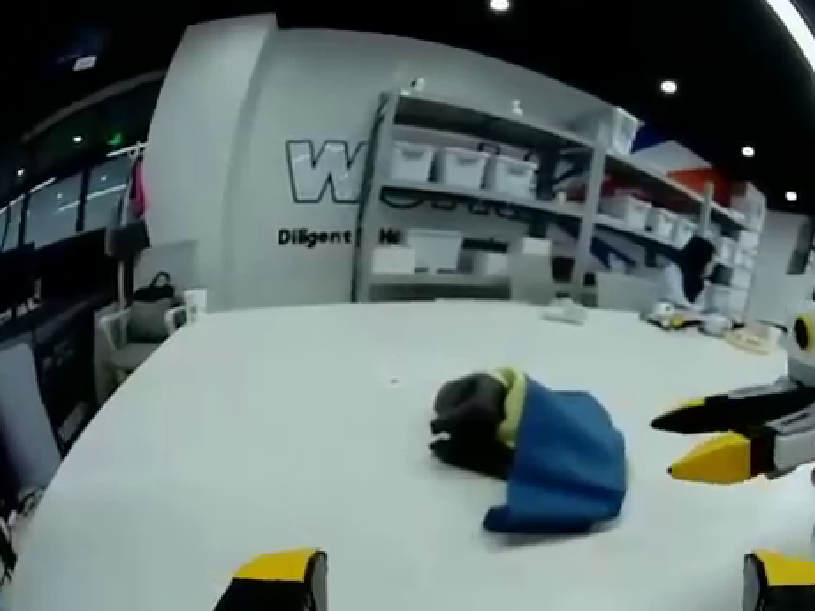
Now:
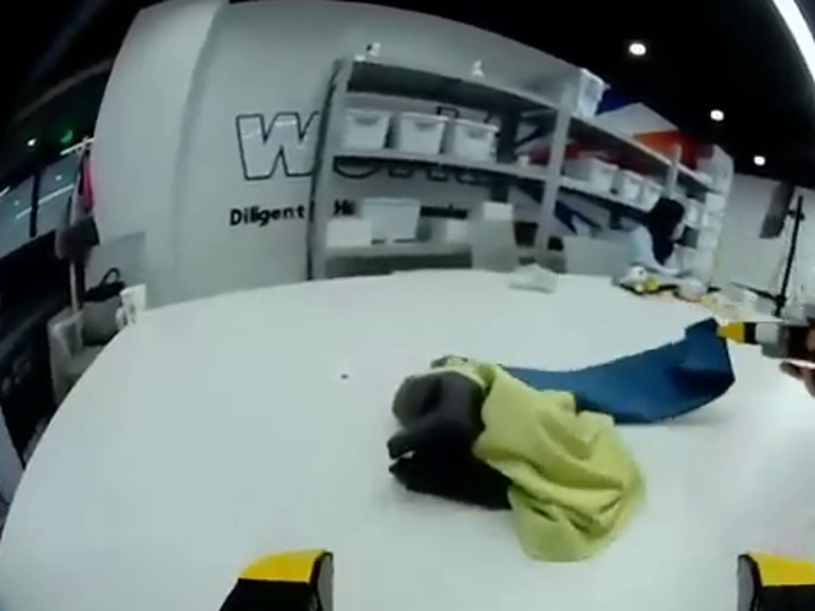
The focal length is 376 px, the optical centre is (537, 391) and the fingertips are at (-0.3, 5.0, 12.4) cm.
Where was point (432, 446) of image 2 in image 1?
[466, 426]
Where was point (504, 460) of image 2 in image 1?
[521, 442]
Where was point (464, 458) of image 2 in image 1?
[489, 442]
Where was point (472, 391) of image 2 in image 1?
[498, 388]
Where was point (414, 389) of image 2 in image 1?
[451, 390]
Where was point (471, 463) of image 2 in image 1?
[496, 446]
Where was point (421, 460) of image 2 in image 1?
[456, 442]
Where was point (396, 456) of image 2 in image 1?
[437, 434]
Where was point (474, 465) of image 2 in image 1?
[499, 448]
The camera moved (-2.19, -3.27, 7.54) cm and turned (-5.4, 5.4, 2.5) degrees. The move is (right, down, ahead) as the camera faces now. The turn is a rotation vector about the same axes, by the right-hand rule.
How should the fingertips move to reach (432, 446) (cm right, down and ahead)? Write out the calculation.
Same point in image 1: (466, 426)
Lens distortion: small
Corrected for the turn = (466, 426) rotated by (5.4, -5.4, -2.5) degrees = (430, 395)
Parallax in y = 395 - 446 = -51 px
Pixels from centre = 395 - 391 = 4 px
Depth = (focal length * move down - pixels from centre * move ahead) / parallax = (376 * (-3.27) - 4 * 7.54) / (-51) = (-1229.52 - 30.16) / (-51) = -1259.68 / (-51) = 24.7 cm
Right of the camera ≈ -7.1 cm
Down from the camera ≈ 3.8 cm
Offset = (right, down, depth) - fingertips = (-7.1, 3.8, 24.7) - (-0.3, 5.0, 12.4) = (-6.8, -1.2, 12.3) cm
Would closing now pinch that exact spot? no
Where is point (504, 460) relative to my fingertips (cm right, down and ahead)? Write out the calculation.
Same point in image 1: (521, 442)
Lens distortion: small
Corrected for the turn = (521, 442) rotated by (5.4, -5.4, -2.5) degrees = (487, 408)
Parallax in y = 408 - 460 = -52 px
Pixels from centre = 408 - 391 = 17 px
Depth = (focal length * move down - pixels from centre * move ahead) / parallax = (376 * (-3.27) - 17 * 7.54) / (-52) = (-1229.52 - 128.18) / (-52) = -1357.7 / (-52) = 26.1 cm
Right of the camera = (x - centre x) * depth / focal length = (504 - 537) * 26.1 / 376 = -2.3 cm
Down from the camera = (y - centre y) * depth / focal length = (460 - 391) * 26.1 / 376 = 4.8 cm
Offset = (right, down, depth) - fingertips = (-2.3, 4.8, 26.1) - (-0.3, 5.0, 12.4) = (-2.0, -0.2, 13.7) cm
Would closing now pinch that exact spot? no
